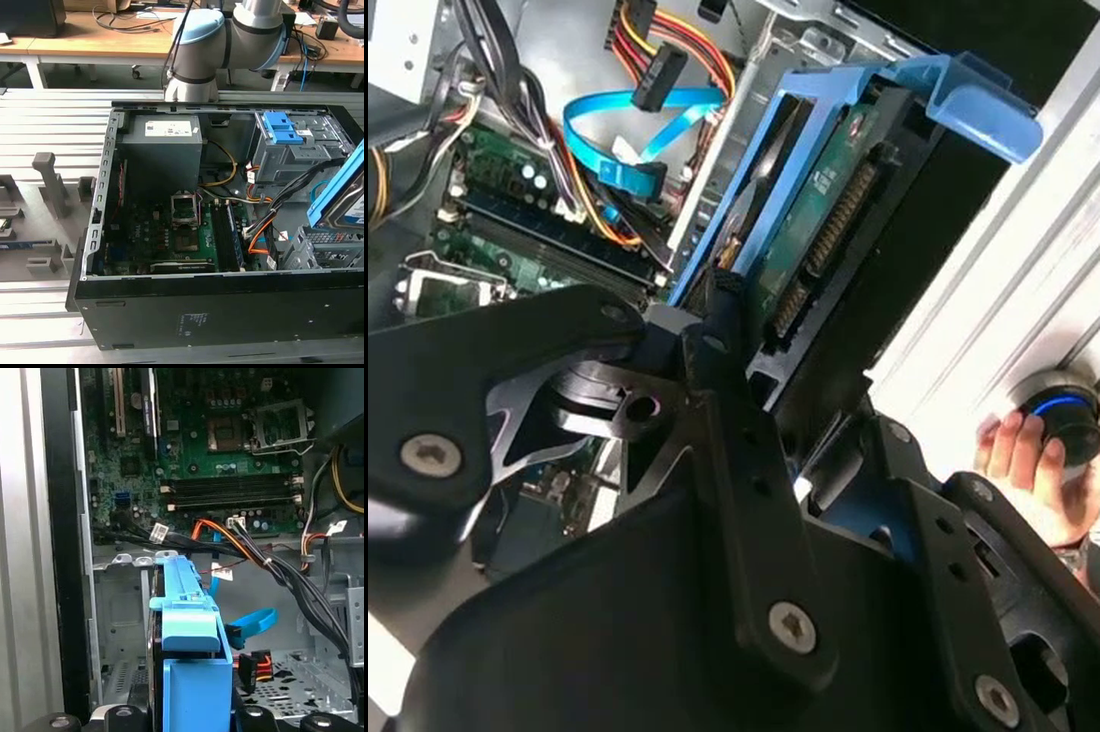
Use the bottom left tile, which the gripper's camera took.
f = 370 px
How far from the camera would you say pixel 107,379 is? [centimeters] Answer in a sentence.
The depth of pixel 107,379 is 41.3 centimetres.
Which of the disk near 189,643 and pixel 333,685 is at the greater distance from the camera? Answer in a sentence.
Comparing the disk near 189,643 with pixel 333,685, the object at greater depth is pixel 333,685.
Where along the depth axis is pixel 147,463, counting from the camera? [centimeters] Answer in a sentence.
The depth of pixel 147,463 is 42.2 centimetres.
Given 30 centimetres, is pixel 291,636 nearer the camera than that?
No.
